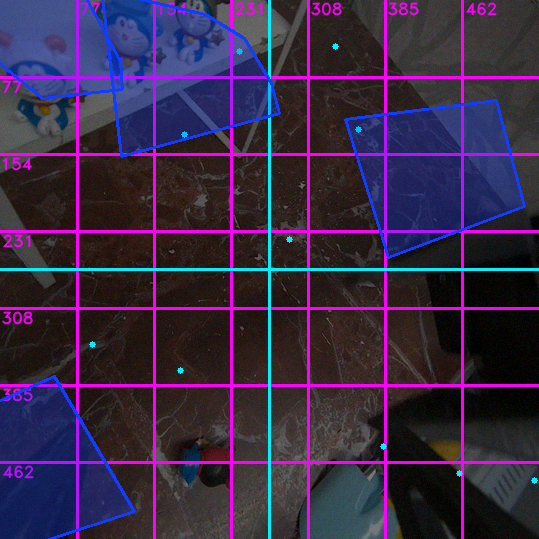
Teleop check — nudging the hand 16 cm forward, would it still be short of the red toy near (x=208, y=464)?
no
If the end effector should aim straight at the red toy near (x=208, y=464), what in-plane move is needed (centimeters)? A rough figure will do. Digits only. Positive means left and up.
2, -17
